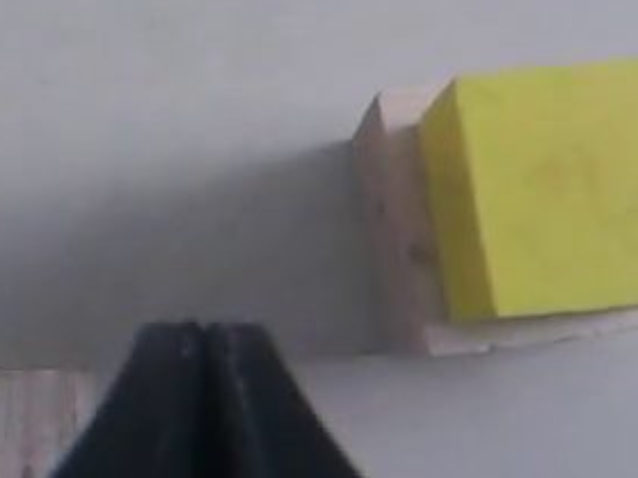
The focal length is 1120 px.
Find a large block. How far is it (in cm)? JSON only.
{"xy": [385, 140], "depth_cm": 33.5}
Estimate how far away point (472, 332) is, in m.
0.322
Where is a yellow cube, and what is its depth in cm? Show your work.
Location: (579, 190)
Opposite edges: (567, 66), (596, 309)
Size in the image = sqrt((596 - 567)^2 + (309 - 66)^2) = 245 px
Actual size: about 5.9 cm
Depth = focal length * actual size / size in the image = 1120 * 5.9 / 245 = 27.0 cm
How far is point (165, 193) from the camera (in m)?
0.413
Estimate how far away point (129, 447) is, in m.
0.089
